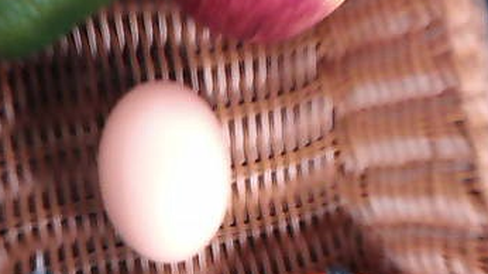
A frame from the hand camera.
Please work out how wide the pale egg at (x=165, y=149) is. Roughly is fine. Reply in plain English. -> Looks like 4 centimeters.
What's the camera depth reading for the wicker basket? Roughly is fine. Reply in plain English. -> 24 centimeters or so.
